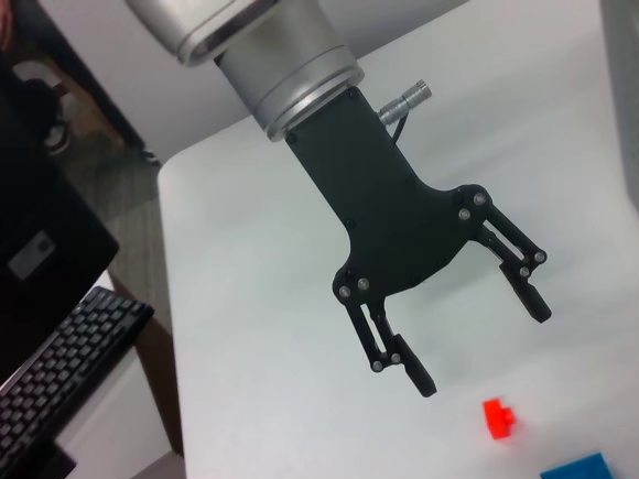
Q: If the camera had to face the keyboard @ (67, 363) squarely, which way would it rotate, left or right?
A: Left
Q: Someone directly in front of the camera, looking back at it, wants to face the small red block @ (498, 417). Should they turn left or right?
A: Left
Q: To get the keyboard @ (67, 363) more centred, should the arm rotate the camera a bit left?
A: Yes
